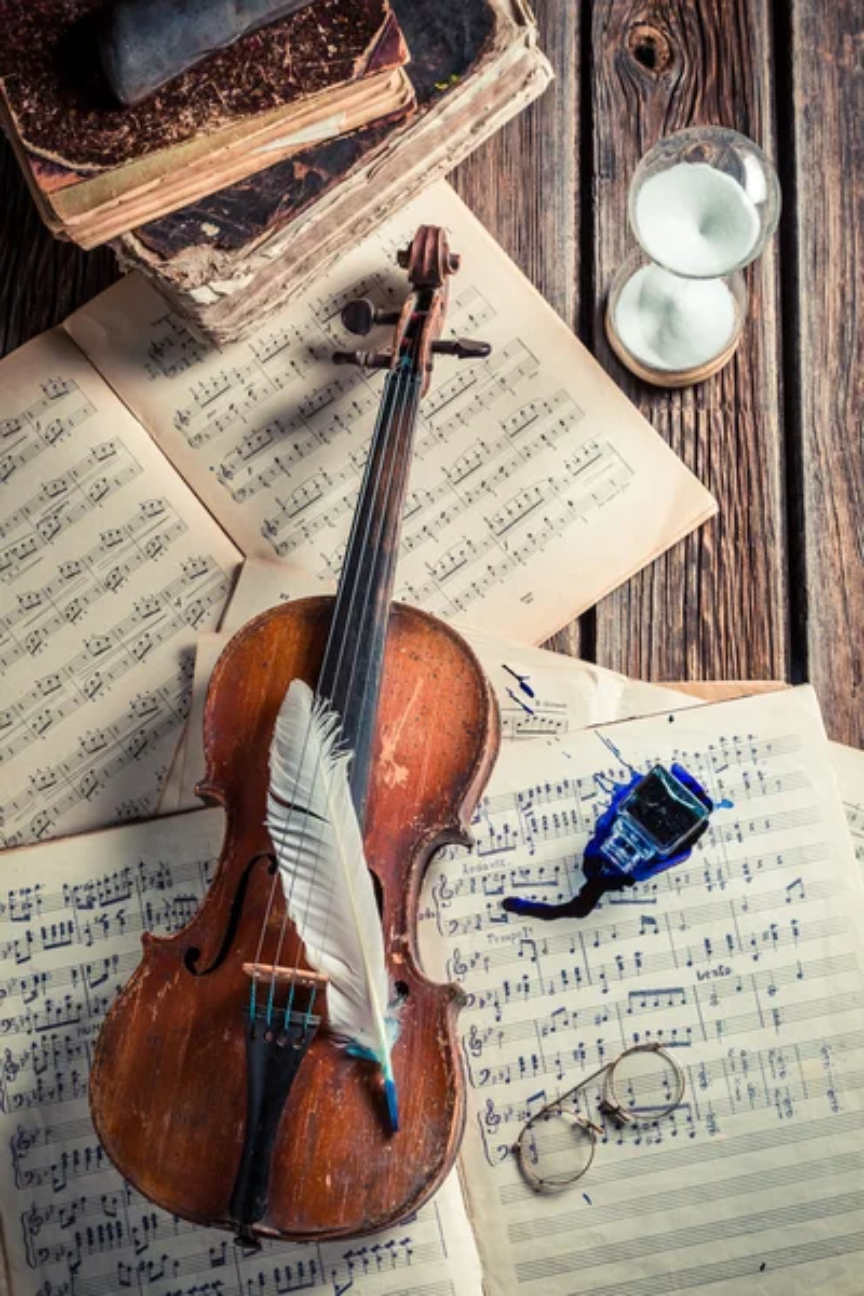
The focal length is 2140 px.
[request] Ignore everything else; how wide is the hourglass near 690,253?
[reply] 2.7 inches
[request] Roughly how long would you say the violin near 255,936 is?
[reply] 21.2 inches
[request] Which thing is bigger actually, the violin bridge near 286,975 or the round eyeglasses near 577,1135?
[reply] the round eyeglasses
